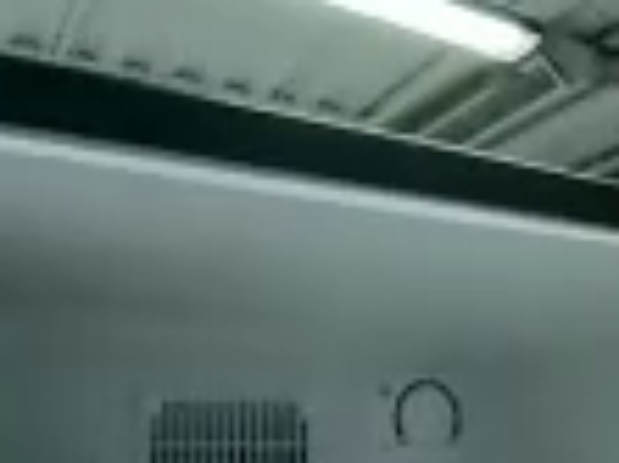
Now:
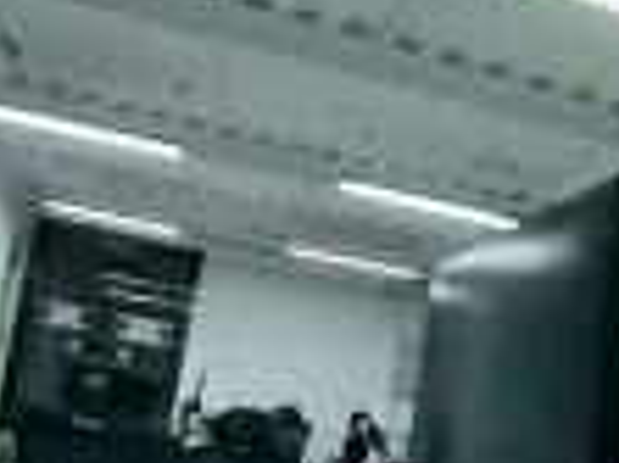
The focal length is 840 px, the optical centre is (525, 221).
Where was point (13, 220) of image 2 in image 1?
out of view
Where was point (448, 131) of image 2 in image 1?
hidden
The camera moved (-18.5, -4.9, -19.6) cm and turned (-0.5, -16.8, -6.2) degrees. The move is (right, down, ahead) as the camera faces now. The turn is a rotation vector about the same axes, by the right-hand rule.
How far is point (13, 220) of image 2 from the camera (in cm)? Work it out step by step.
In image 1: out of view, so can't triangulate
Depth by eye ~ 432.2 cm
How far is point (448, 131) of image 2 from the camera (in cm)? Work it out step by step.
In image 1: hidden, so can't triangulate
Depth by eye ~ 452.2 cm
